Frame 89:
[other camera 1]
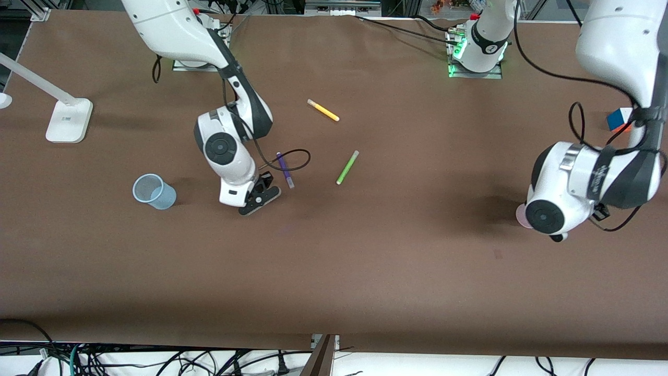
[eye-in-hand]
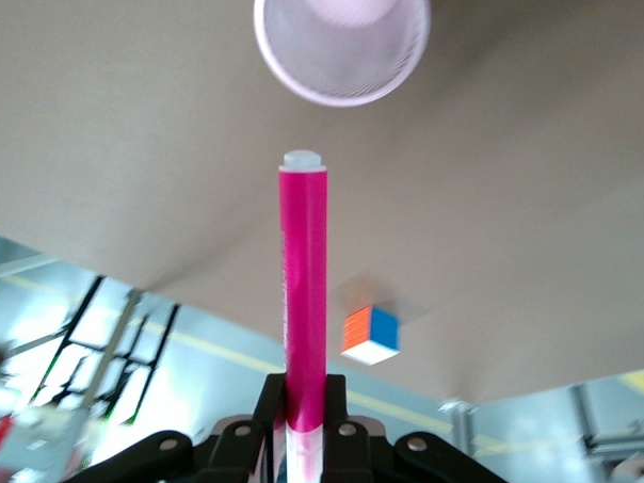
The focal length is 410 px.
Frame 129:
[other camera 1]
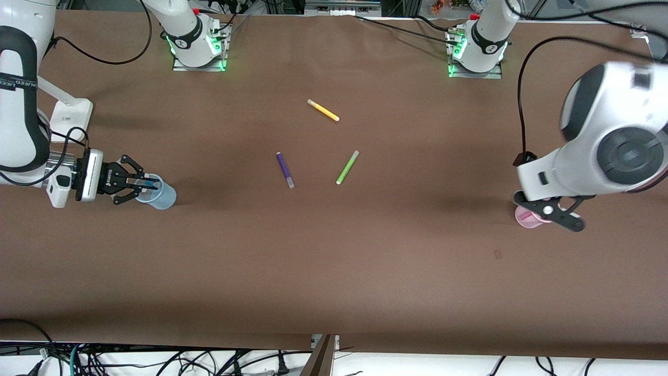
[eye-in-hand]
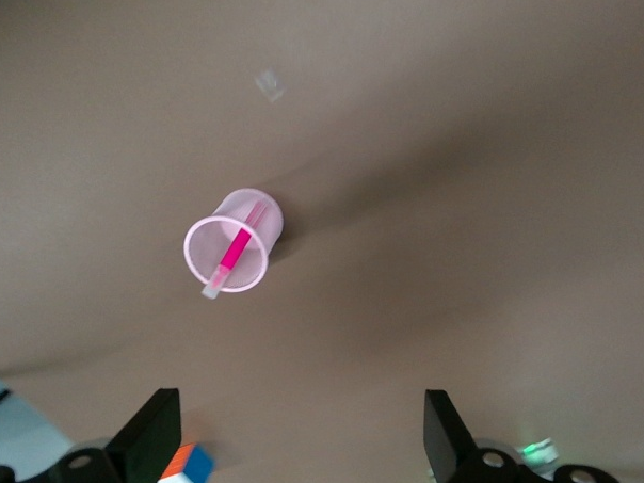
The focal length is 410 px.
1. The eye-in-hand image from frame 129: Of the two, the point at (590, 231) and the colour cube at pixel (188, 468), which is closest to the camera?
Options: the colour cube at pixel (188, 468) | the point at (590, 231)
the point at (590, 231)
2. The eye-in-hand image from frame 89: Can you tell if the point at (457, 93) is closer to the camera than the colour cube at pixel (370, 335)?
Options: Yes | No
Yes
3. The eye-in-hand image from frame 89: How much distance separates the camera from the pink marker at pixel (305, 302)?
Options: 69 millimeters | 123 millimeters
123 millimeters
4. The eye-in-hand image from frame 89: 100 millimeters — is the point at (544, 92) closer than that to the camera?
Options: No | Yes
No
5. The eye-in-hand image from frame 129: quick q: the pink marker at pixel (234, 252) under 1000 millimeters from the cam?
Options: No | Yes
Yes
